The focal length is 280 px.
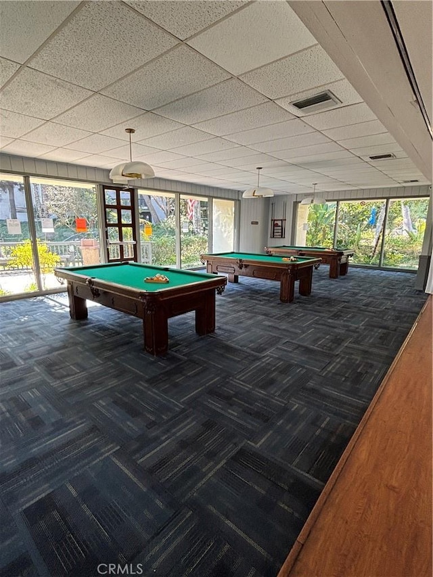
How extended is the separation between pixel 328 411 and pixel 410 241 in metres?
8.89

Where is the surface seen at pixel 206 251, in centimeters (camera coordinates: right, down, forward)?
(-33, -122, 954)

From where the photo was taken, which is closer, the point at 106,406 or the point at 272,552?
the point at 272,552

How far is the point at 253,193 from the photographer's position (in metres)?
5.46

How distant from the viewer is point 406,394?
1.97 m

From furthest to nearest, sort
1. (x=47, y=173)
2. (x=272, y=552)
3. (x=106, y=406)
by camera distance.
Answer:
(x=47, y=173) → (x=106, y=406) → (x=272, y=552)

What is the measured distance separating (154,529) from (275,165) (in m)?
5.83

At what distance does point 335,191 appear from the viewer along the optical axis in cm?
969

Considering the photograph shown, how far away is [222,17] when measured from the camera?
65.5 inches

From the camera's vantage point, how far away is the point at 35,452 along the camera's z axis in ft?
5.77

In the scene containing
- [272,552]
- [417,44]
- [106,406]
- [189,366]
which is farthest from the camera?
[189,366]

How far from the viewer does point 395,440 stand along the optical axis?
1.53m

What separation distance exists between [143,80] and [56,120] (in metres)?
1.54

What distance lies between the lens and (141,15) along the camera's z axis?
5.41 feet

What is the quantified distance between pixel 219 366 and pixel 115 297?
59.8 inches

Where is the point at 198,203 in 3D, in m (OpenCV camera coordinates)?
(-0.57, -2.72, 9.08)

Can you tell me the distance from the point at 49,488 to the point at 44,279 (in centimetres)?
521

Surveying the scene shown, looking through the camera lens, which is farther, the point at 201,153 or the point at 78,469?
the point at 201,153

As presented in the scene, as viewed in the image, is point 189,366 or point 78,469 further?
point 189,366

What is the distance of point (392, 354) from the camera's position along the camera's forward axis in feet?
10.2

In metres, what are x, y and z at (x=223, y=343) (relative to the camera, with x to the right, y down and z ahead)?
(0.08, 0.66, 3.40)

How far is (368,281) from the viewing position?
7.30m

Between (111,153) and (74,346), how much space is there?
3376 mm
